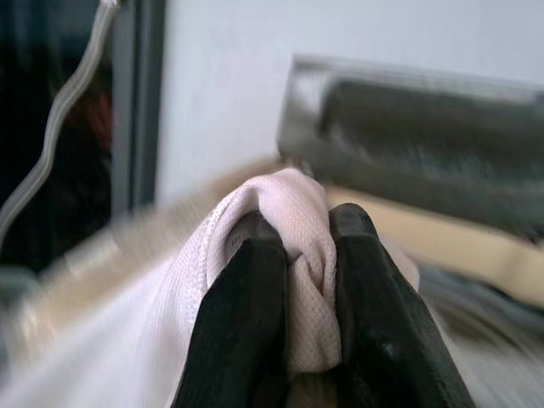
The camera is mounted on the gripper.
Determine whether pixel <126, 203> or pixel <187, 310> is closer to the camera.
pixel <187, 310>
How much is the distance from pixel <187, 310> to pixel <337, 93>, in metres?
0.449
How much farther away does pixel <170, 57> sit than pixel <312, 120>, in metres?
0.191
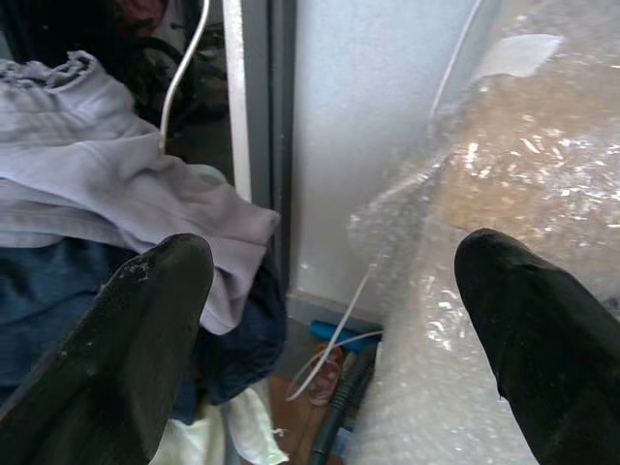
Determine whether pixel <597, 268> or pixel <562, 431> is closer to the camera.
pixel <562, 431>
How much is the distance from pixel <597, 268> to pixel <562, 431>, in metres?
0.120
How much farther away does pixel <12, 140> sit than pixel <541, 123>, in metres?
0.068
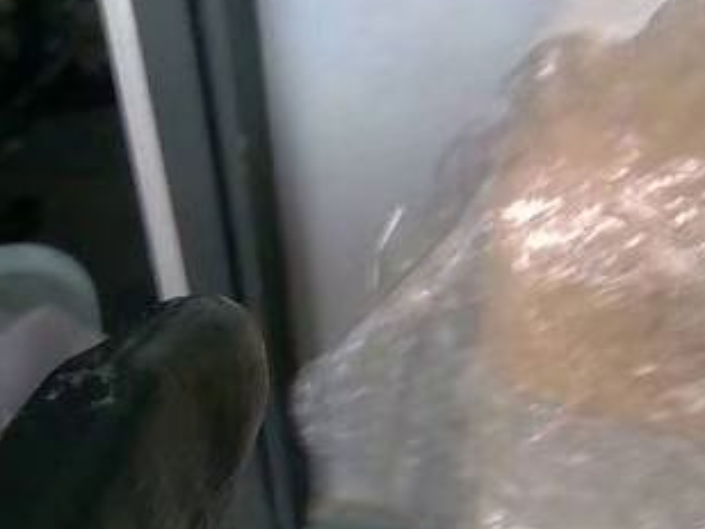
How much is the distance from pixel <587, 281> to pixel <532, 270>, in metres?
0.010
How much farther away does pixel <409, 409> sit than pixel <505, 361>, in metres?
0.026
